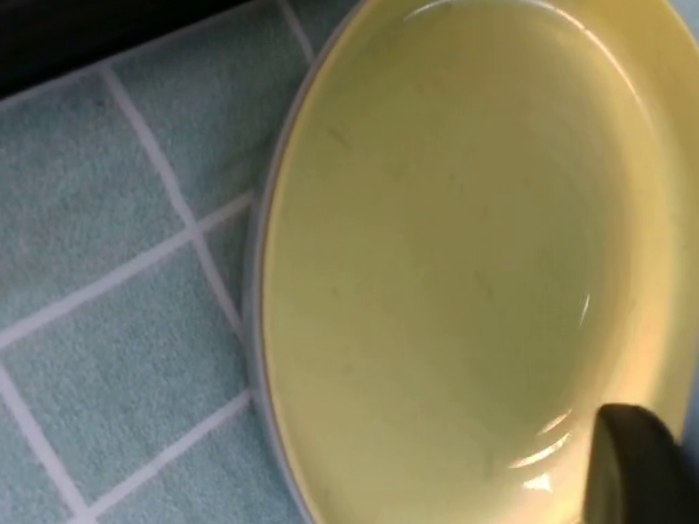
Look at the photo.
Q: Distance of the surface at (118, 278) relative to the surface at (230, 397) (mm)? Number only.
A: 44
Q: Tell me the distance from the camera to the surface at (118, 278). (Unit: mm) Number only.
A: 206
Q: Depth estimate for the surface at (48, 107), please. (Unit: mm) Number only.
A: 198
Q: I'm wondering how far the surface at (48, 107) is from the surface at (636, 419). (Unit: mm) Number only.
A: 151
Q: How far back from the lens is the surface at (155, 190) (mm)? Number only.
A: 213
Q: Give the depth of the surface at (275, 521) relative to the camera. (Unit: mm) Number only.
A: 231
